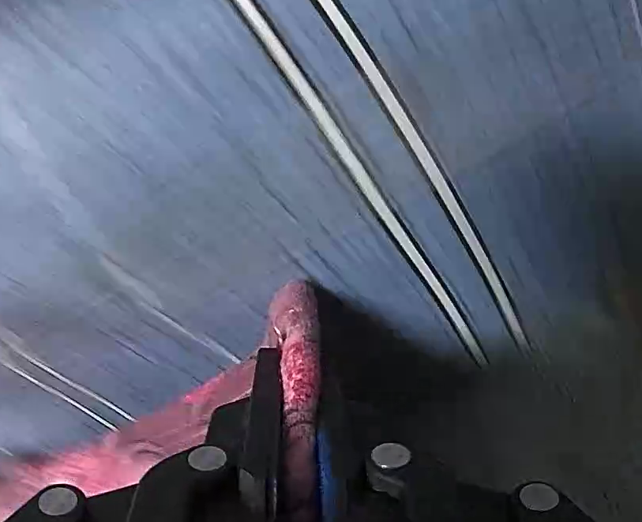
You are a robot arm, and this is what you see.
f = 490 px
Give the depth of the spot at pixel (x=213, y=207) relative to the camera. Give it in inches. 4 in.
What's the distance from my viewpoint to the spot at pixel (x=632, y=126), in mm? 94 mm.
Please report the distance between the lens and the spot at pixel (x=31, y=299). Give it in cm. 13 cm.
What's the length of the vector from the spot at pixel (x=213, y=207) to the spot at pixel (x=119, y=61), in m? 0.04 m.
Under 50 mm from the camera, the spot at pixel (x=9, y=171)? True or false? False.
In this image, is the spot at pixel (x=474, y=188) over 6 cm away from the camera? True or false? True.
